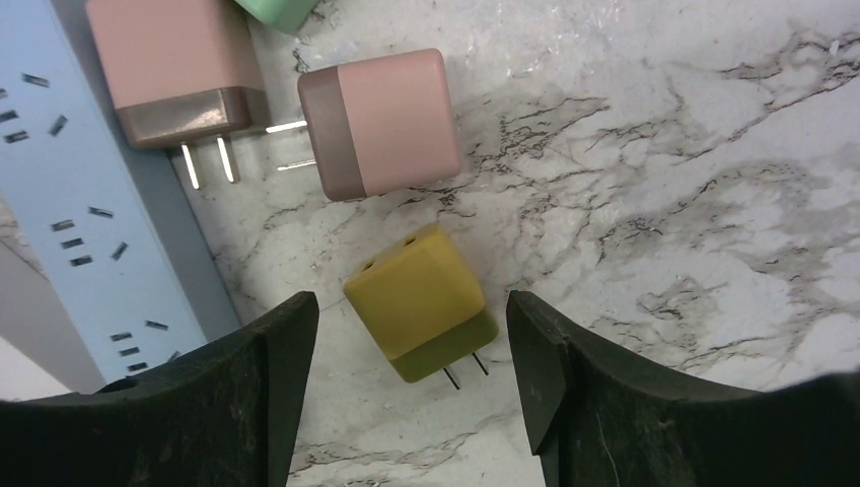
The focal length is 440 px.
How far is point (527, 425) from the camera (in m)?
0.12
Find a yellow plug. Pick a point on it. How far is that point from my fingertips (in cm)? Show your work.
Where the fingertips would meet: at (412, 300), depth ≈ 14.9 cm
Yellow plug: at (413, 293), depth ≈ 15.1 cm
Forward = object depth - fingertip depth = 15.1 - 14.9 = 0.2 cm
Right of the fingertips ≈ 0.0 cm
Down from the fingertips ≈ -0.2 cm
Total distance = sqrt(forward^2 + right^2 + down^2) = sqrt(0.2^2 + 0.0^2 + (-0.2)^2) = 0.3 cm
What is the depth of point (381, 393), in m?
0.19
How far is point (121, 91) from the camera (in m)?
0.13
